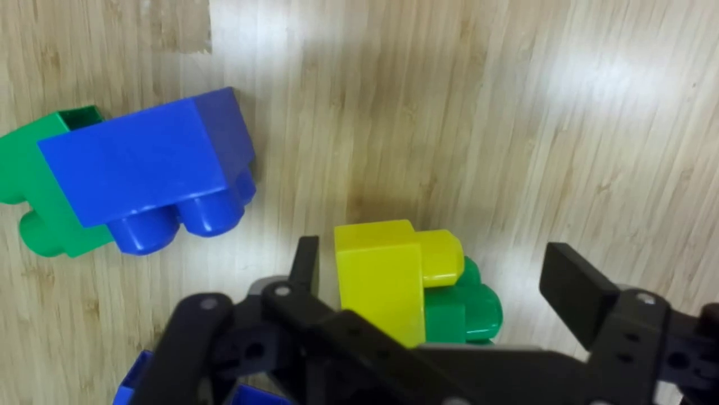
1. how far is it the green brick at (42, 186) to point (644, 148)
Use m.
0.301 metres
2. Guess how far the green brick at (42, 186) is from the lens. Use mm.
185 millimetres
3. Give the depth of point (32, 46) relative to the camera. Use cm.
19.9 centimetres
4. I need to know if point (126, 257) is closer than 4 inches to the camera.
no
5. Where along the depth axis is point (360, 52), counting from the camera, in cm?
20.5 centimetres
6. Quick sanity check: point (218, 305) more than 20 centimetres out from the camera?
no
